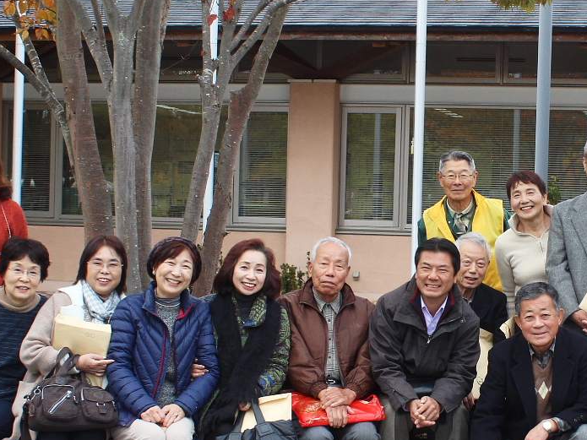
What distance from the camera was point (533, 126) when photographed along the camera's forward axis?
1220 cm

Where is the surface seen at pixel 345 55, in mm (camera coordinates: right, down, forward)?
(658, -2048, 12698)

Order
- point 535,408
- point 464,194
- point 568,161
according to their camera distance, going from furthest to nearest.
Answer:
point 568,161, point 464,194, point 535,408

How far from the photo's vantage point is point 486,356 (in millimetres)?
5358

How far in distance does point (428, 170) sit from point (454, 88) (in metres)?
1.06

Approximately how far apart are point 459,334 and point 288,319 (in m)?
0.86

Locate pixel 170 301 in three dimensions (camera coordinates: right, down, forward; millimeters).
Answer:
(-575, 384, 4965)

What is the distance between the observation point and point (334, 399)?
497cm

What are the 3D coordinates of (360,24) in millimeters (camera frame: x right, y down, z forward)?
(756, -2196, 11470)

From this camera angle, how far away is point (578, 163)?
12.1 metres

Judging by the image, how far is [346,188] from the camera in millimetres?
13005

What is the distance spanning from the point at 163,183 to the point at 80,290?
8775 millimetres

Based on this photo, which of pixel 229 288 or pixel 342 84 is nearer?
pixel 229 288

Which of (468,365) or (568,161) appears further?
(568,161)

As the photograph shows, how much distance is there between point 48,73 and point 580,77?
718cm

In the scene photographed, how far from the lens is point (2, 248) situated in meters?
5.42

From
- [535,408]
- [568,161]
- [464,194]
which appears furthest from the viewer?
[568,161]

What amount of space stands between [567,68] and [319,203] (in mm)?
3471

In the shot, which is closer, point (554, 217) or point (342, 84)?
point (554, 217)

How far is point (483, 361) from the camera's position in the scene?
5310mm

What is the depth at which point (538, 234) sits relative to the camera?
5451 mm

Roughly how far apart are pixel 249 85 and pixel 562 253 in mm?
2361

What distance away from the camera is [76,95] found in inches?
235
